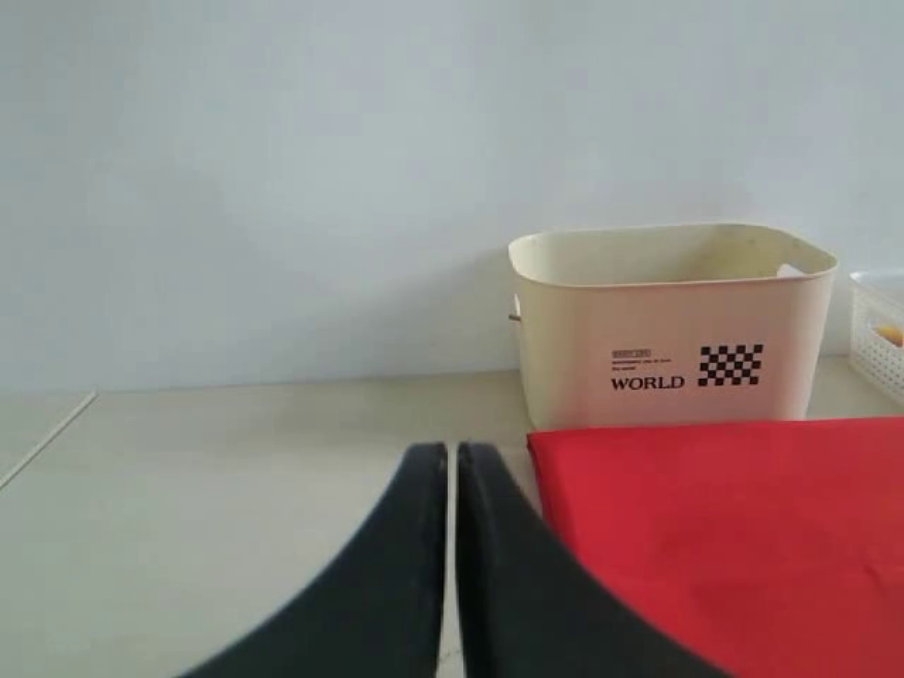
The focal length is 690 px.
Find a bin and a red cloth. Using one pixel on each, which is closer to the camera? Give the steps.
Bin: pixel (651, 325), depth ≈ 52.8 cm
Red cloth: pixel (752, 537), depth ≈ 43.2 cm
Depths: 43.2 < 52.8
Answer: red cloth
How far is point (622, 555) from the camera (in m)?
0.42
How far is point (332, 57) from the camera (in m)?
0.60
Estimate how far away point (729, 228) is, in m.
0.68
